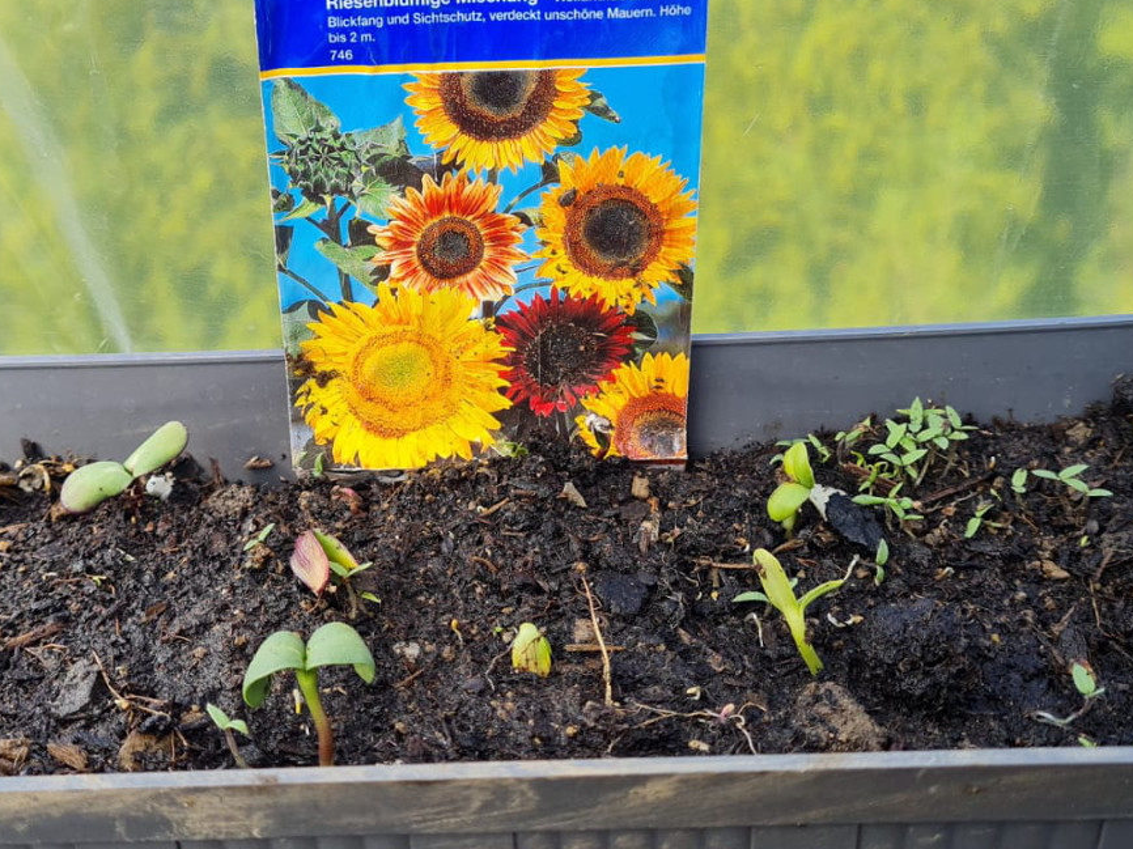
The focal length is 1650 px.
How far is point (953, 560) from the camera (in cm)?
39.0
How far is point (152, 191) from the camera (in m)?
0.48
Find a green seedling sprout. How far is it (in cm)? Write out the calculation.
Position in the image: (305, 669)
Edge pixels: (246, 699), (365, 645)
Size in the image = sqrt((365 - 246)**2 + (699 - 645)**2) = 131 px
Actual size ~ 2.6 cm
Depth = focal length * actual size / size in the image = 1650 * 2.6 / 131 = 32.7 cm
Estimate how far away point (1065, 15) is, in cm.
45.8
